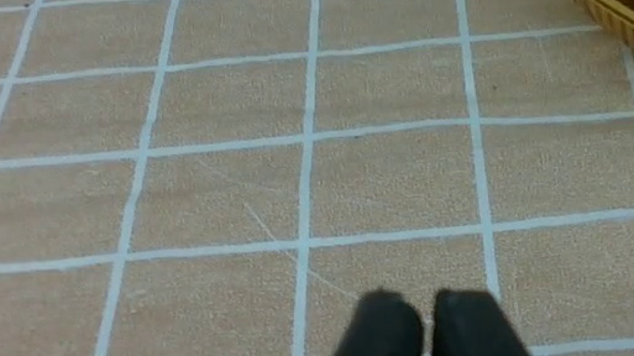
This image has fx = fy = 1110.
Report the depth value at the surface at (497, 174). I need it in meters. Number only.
0.295

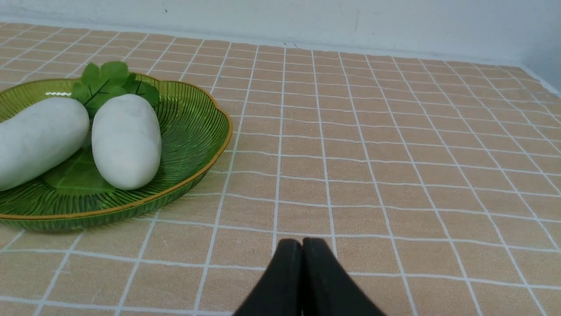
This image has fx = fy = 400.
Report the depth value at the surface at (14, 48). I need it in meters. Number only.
0.596

